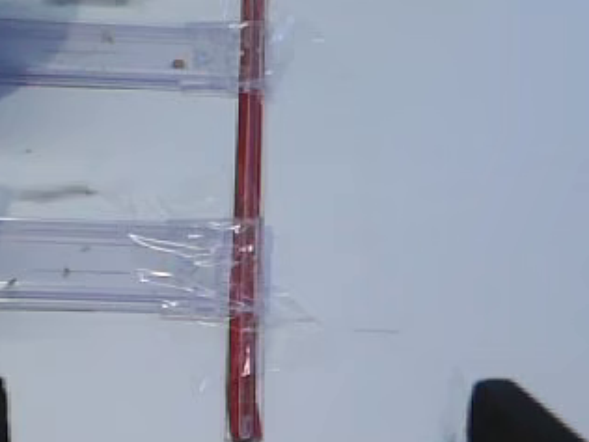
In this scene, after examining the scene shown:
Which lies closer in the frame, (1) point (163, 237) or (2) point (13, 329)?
(2) point (13, 329)

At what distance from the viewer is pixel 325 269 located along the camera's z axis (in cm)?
33.9

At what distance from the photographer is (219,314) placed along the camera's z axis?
32.5 centimetres

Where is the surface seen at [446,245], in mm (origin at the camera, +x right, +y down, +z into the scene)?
(57, 9, 349)

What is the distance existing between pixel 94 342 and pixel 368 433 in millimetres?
98

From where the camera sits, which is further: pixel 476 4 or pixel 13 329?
pixel 476 4

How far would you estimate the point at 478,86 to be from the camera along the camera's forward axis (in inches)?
15.71

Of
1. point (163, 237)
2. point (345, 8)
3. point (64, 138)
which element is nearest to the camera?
point (163, 237)

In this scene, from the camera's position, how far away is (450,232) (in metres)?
0.353

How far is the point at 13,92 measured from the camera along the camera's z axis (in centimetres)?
37.8

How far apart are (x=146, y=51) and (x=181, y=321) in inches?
5.40

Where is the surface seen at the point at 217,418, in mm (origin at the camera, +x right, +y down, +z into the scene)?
(-26, 65, 302)

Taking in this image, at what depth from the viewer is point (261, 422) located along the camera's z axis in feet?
0.994

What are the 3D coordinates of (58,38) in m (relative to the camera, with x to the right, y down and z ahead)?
(-0.105, -0.082, 0.399)

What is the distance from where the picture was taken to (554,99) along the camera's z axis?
1.304ft

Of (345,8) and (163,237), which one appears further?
(345,8)

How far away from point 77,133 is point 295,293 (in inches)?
4.53

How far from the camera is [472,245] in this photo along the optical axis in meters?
0.350

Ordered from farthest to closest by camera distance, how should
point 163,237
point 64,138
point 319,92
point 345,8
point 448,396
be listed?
1. point 345,8
2. point 319,92
3. point 64,138
4. point 163,237
5. point 448,396

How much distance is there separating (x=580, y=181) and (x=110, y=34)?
0.210 meters

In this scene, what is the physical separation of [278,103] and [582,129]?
127mm

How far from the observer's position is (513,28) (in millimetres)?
422

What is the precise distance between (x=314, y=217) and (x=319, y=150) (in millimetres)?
34
